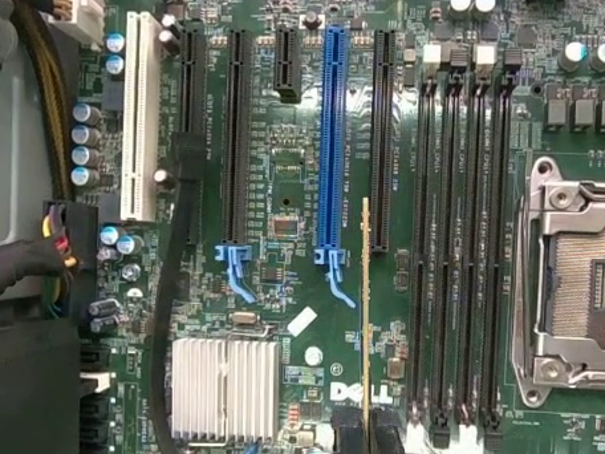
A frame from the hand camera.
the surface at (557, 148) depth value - 8.3 inches.
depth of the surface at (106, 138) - 9.4 inches.
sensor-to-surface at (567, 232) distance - 8.0 inches.
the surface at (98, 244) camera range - 9.3 inches.
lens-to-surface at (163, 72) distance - 9.3 inches.
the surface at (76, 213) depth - 8.7 inches.
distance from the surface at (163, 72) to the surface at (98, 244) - 3.2 inches.
